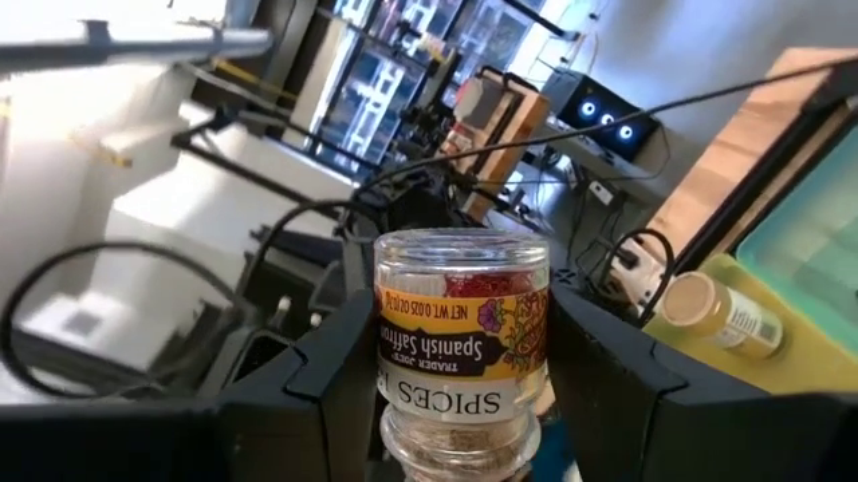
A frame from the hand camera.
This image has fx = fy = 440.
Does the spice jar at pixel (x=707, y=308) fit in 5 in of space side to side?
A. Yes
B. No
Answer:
A. Yes
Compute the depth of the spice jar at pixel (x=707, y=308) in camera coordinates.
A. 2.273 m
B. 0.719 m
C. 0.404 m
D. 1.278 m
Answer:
C. 0.404 m
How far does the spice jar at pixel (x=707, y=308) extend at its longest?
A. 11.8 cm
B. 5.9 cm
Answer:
A. 11.8 cm
